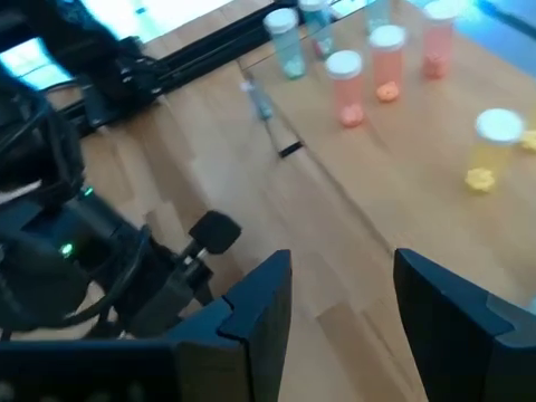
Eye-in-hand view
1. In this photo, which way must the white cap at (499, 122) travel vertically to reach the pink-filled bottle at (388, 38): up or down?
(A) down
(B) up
(B)
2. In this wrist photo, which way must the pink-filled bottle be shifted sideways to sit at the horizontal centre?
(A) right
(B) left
(B)
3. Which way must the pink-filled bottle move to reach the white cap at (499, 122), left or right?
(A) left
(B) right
(B)
